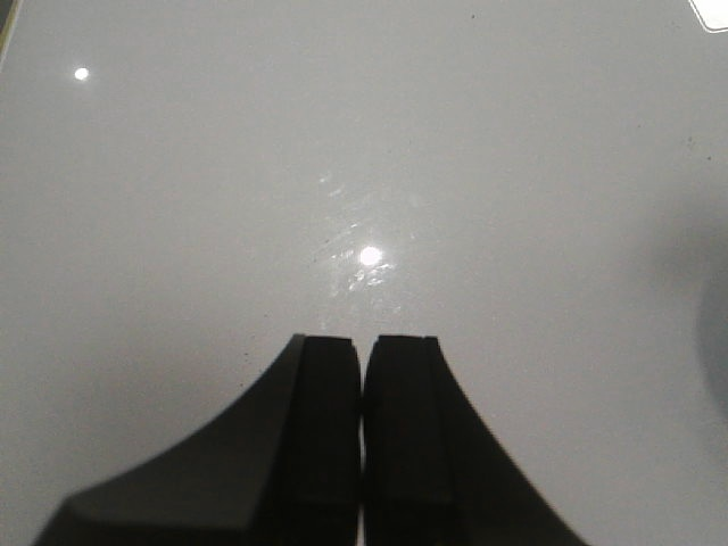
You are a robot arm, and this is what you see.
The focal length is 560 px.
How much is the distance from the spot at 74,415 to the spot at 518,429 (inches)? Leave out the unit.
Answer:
11.3
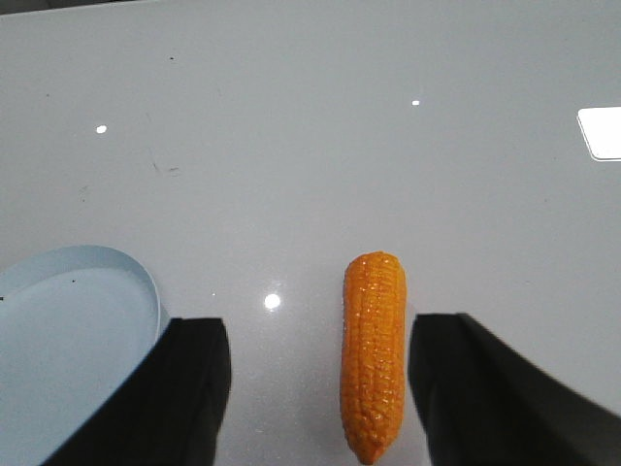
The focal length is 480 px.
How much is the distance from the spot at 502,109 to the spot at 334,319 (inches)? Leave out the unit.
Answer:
11.3
